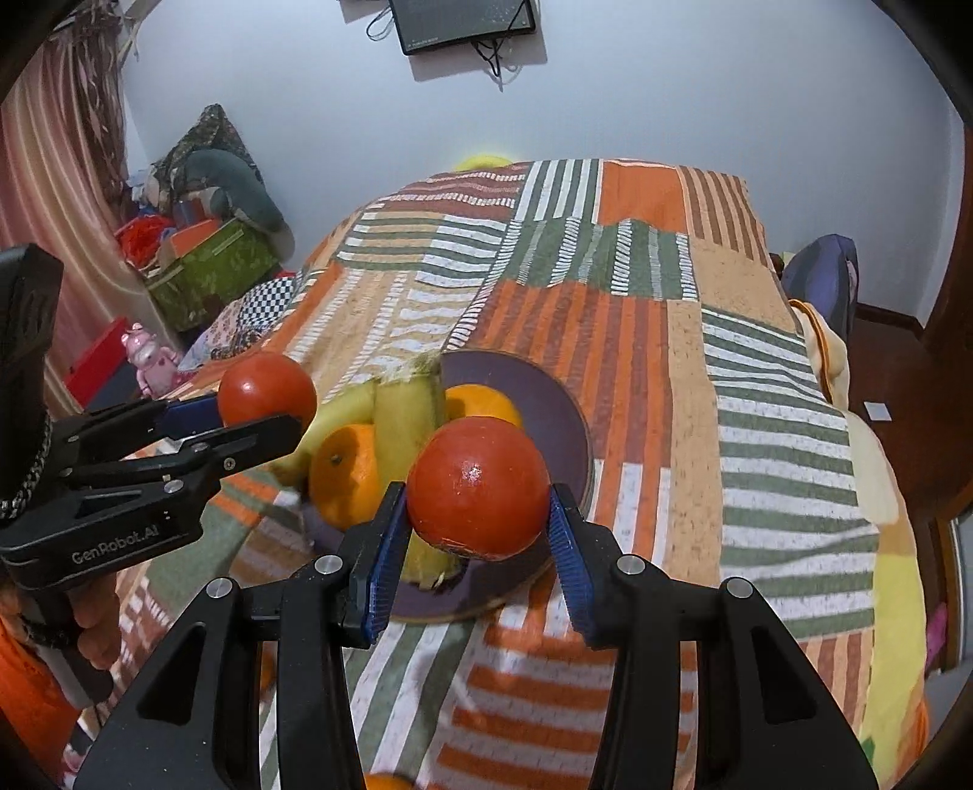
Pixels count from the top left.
<question>Moving the red fruit seen at x=478, y=487 and the small orange seen at x=342, y=478 only sideways so that one eclipses the other as seen from the camera, which does the eclipsing, the small orange seen at x=342, y=478 or the red fruit seen at x=478, y=487?
A. the red fruit
B. the small orange</question>
<answer>A</answer>
<question>To stretch a string straight from the camera to one object, which needs the shorter string, the small orange seen at x=342, y=478 or the red fruit seen at x=478, y=487?
A. the red fruit
B. the small orange</question>
<answer>A</answer>
